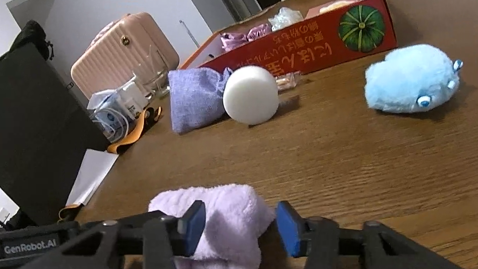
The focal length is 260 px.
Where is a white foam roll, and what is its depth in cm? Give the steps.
Position in the image: (251, 100)
Edges: (251, 66), (251, 124)
Span in pixels = 124 - 66 = 58 px
Physical span ~ 6.5 cm
Depth = focal length * physical span / span in pixels = 260 * 6.5 / 58 = 29.1 cm
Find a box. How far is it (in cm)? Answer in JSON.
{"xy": [310, 46], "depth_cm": 29.6}
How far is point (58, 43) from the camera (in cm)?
316.6
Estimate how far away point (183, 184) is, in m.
0.28
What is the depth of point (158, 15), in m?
2.70
